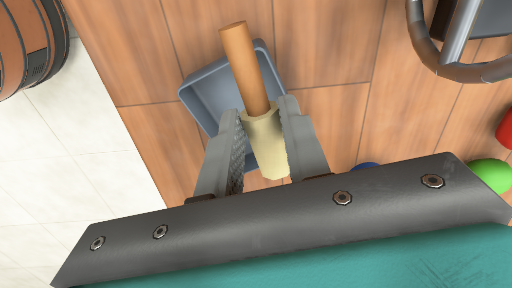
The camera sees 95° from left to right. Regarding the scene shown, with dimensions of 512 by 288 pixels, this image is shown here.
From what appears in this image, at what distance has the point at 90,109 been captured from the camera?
1227 millimetres

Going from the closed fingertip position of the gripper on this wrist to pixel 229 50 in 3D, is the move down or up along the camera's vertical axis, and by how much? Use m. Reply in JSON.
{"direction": "up", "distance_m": 0.029}

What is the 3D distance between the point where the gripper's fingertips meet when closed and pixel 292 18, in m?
0.189

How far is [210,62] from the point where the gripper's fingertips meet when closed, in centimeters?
19.5

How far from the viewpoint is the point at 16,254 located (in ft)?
6.824

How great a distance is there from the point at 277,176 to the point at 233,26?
9.8 cm

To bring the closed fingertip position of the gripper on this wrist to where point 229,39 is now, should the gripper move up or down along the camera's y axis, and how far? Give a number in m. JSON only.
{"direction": "up", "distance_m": 0.033}

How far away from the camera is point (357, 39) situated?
29.4cm

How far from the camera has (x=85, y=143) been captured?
53.44 inches

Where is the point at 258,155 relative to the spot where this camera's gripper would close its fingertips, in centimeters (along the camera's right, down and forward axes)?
(-0.2, 2.6, 0.6)

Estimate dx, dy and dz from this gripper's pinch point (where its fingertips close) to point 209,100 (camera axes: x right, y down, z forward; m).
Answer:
(-0.071, -0.045, 0.188)

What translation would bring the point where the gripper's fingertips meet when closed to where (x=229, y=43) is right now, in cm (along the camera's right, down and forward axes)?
(-1.6, -3.2, -3.5)

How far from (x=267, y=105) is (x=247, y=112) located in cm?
1.3

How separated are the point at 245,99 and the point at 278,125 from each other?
0.086ft

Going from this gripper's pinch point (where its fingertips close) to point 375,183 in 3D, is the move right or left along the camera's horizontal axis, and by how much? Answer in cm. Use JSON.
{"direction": "right", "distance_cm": 2.7}

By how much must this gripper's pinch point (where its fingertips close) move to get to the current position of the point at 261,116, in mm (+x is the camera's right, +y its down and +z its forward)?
(0, 2, -12)

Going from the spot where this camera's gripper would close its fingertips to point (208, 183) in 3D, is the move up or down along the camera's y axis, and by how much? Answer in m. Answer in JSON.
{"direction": "down", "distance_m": 0.035}

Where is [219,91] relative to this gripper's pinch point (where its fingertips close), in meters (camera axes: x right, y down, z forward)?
(-0.055, -0.056, 0.180)

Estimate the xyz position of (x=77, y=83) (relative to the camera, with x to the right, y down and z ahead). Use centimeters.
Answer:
(-87.3, -29.6, 114.3)

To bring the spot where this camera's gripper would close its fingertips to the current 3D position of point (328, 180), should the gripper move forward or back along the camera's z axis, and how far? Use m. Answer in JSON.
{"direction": "back", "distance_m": 0.088}
